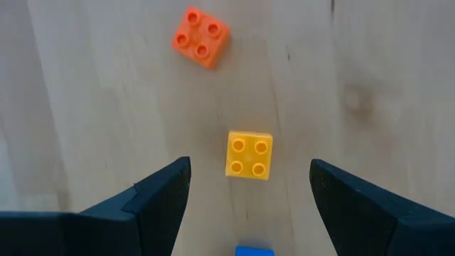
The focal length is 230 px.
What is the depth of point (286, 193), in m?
0.19
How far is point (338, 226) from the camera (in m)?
0.08
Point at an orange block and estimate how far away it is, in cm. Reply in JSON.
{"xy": [200, 35], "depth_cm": 16.1}
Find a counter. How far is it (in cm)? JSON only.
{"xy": [370, 84], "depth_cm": 17.4}
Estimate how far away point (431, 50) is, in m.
0.17
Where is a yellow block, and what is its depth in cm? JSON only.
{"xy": [248, 154], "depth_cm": 16.6}
